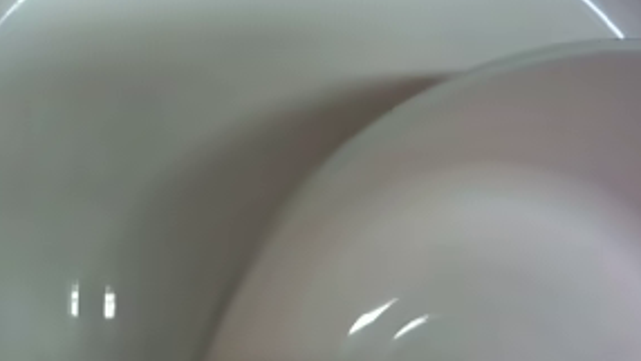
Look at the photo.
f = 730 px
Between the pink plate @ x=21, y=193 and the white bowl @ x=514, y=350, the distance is 9.1 centimetres.
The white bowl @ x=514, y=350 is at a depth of 13.3 centimetres.
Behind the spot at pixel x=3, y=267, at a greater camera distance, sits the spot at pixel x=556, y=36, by 2.0 centimetres.
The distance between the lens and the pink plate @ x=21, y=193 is 12.6 centimetres.
